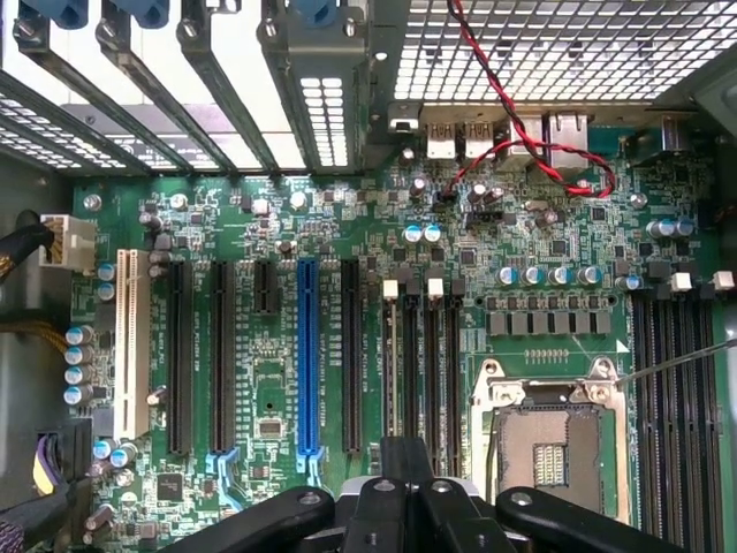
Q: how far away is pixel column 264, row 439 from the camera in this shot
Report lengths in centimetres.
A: about 21.7 centimetres
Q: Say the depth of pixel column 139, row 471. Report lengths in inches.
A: about 8.4 inches
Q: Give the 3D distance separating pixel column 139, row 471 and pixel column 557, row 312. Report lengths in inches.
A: about 8.4 inches
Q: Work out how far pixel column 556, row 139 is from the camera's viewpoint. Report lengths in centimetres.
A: about 19.8 centimetres
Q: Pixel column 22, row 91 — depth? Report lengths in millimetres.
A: about 137 millimetres
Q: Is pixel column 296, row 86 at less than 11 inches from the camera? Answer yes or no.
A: yes
